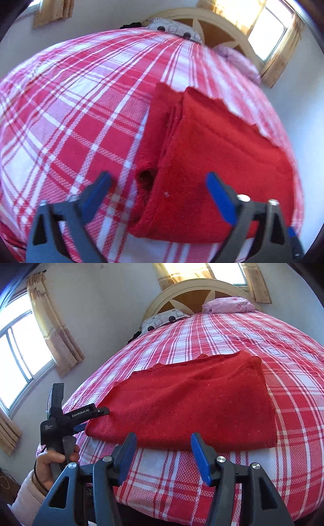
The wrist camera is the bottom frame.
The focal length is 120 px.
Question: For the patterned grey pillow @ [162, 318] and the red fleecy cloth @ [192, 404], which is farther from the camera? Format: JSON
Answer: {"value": "patterned grey pillow"}

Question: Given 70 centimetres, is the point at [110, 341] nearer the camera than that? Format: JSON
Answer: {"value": false}

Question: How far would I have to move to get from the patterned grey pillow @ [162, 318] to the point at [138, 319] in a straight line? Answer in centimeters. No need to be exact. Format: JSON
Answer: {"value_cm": 72}

